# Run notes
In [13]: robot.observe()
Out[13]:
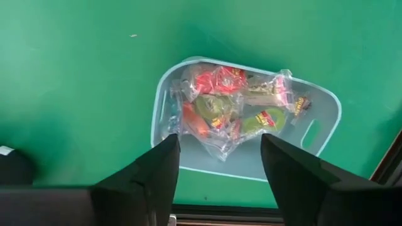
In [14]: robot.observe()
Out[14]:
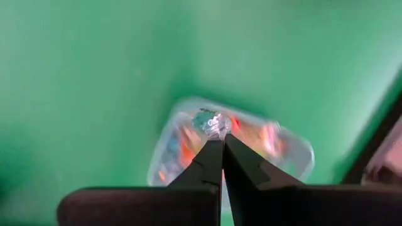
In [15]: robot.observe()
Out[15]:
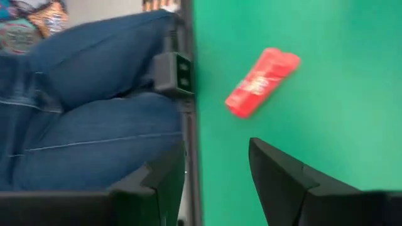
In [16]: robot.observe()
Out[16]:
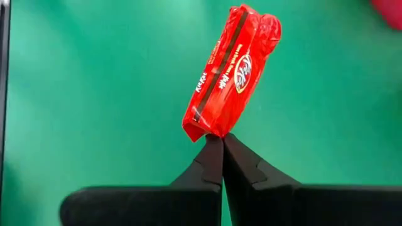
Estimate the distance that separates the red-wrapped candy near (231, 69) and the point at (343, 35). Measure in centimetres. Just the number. 25.3
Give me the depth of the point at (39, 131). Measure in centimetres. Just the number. 23.8
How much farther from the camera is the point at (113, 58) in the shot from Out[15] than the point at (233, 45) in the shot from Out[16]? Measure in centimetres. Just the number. 26.5
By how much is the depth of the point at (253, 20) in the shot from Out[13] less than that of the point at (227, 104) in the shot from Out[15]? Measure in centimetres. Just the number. 3.3
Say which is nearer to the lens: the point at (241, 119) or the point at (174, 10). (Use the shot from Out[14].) point at (174, 10)
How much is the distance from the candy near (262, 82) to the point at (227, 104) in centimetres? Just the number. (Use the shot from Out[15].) 4.3
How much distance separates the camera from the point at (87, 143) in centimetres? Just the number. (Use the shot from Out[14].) 23.0
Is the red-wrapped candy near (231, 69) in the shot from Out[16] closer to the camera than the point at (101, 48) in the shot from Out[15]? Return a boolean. True
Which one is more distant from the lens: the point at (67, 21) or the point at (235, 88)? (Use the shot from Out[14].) point at (235, 88)
